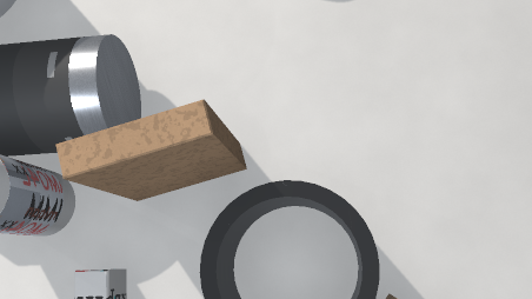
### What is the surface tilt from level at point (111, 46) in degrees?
90°

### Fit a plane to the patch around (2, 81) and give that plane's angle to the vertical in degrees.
89°

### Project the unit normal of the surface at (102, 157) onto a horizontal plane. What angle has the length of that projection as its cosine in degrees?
90°

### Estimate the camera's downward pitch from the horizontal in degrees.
76°

